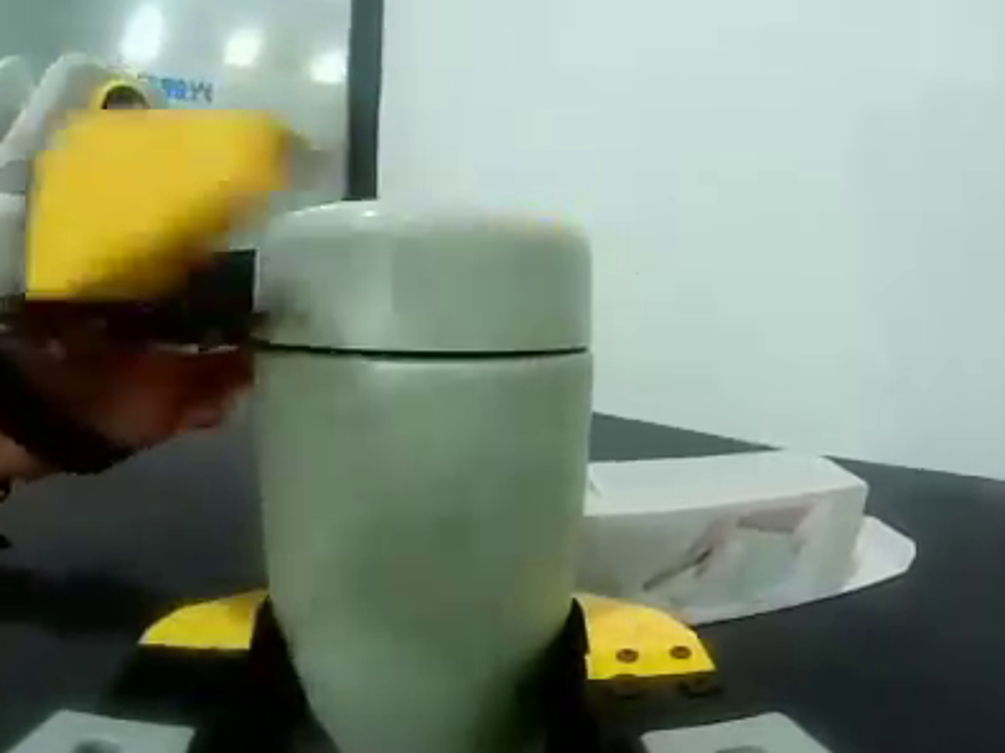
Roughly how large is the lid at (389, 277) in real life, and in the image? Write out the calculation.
True size ~ 4.9 cm
Endpoints: (258, 277), (589, 277)
Size in the image = 589 - 258 = 331 px
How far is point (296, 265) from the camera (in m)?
0.072
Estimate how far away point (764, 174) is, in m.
0.483
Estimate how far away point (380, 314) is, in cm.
6.8
